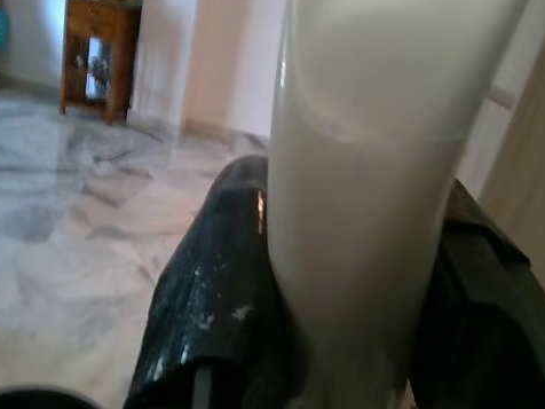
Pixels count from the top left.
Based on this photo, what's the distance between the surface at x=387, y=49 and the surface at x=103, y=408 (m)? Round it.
~1.01 m
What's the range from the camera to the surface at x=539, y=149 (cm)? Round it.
~80 cm
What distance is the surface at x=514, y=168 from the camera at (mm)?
~809 mm
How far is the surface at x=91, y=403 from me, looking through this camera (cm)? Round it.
~71 cm
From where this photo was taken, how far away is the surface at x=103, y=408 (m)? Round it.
~0.93 m
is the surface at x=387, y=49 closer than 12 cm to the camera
yes
